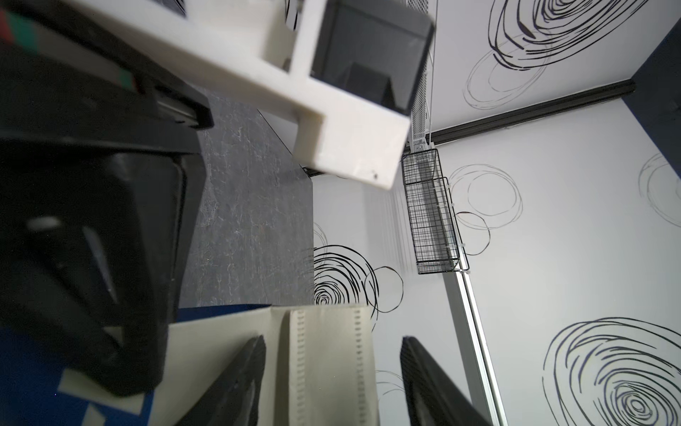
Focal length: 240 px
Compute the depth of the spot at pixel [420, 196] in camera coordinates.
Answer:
0.729 m.
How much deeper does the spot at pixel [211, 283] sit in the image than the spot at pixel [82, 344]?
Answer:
0.278 m.
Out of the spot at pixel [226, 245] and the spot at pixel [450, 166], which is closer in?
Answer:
The spot at pixel [226, 245].
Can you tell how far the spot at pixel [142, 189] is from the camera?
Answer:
0.061 m.
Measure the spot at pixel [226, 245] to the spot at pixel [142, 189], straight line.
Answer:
0.362 m.
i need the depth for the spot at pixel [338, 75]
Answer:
0.061 m.
